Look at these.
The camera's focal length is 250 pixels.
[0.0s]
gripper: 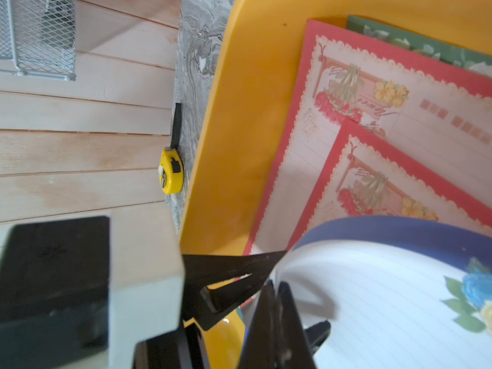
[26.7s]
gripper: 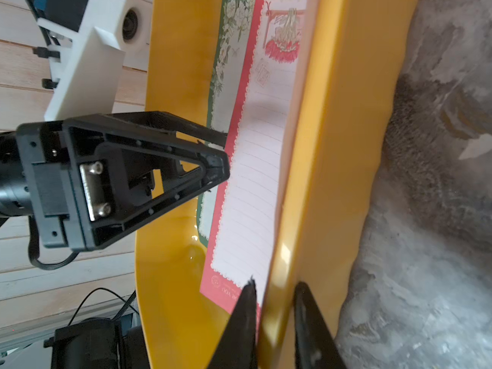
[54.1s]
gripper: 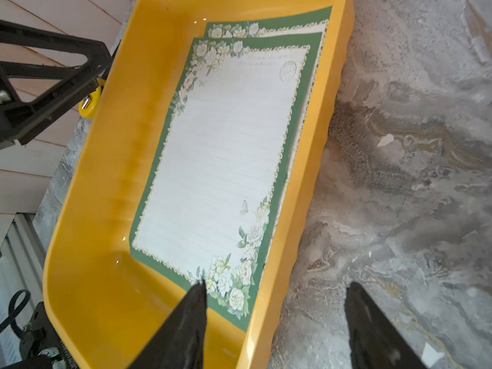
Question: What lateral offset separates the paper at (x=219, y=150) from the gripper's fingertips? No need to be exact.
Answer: left 6 cm

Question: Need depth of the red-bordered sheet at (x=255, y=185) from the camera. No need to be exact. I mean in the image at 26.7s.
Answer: 19 cm

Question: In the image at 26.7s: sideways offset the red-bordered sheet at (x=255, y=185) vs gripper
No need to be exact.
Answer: left 2 cm

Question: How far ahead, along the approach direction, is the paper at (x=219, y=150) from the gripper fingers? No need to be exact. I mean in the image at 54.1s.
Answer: 17 cm

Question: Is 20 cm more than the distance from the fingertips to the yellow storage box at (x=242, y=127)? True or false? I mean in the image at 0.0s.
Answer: true

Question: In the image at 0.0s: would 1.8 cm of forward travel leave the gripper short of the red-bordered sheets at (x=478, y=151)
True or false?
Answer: true

